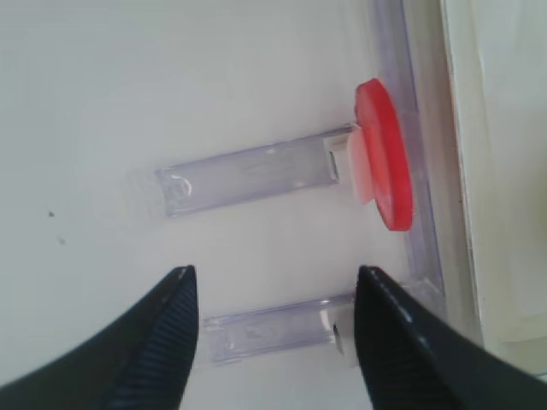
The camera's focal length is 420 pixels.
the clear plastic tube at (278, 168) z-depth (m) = 0.272
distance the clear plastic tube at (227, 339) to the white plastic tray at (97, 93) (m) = 0.191
